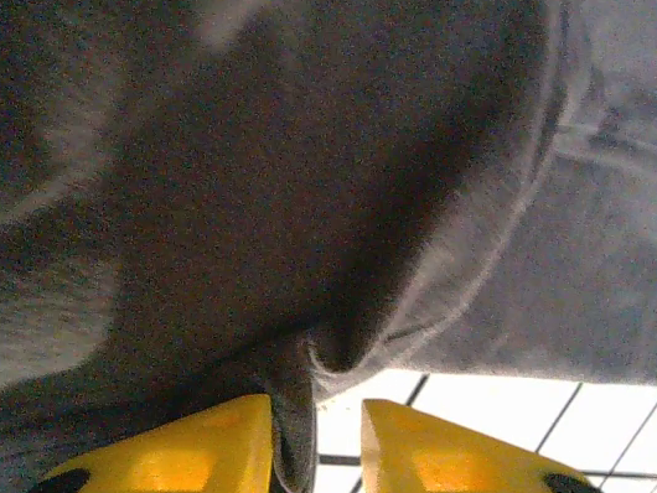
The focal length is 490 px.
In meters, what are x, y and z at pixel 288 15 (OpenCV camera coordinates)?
(-0.007, -0.039, 0.081)

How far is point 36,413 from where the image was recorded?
0.287 feet

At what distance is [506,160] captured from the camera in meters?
0.114

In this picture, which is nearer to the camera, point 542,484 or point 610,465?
point 542,484

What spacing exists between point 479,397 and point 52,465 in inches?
5.13

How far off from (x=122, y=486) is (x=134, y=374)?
0.033 m

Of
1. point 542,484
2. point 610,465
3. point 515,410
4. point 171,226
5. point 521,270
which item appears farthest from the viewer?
point 610,465

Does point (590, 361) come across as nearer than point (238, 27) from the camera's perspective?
No

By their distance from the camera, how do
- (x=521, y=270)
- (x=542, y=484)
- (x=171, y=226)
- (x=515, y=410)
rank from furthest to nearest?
(x=515, y=410) → (x=521, y=270) → (x=171, y=226) → (x=542, y=484)

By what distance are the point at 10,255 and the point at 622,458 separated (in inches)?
12.48

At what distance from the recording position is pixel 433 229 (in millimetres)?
108

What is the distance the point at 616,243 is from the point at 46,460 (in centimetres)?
18.0

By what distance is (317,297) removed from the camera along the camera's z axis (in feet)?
0.350

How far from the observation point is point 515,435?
19.6 cm

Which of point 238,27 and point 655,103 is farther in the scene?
point 655,103

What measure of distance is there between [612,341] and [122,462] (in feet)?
0.624

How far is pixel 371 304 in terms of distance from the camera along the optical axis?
0.349 feet

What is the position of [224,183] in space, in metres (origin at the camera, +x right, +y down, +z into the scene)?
(-0.019, -0.011, 0.087)

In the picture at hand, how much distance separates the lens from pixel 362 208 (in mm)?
105

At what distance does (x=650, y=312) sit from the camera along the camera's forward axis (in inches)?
8.05

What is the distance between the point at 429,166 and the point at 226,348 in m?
0.058

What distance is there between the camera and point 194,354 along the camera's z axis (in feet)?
0.316

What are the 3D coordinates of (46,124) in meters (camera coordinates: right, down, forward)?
(-0.040, -0.017, 0.067)
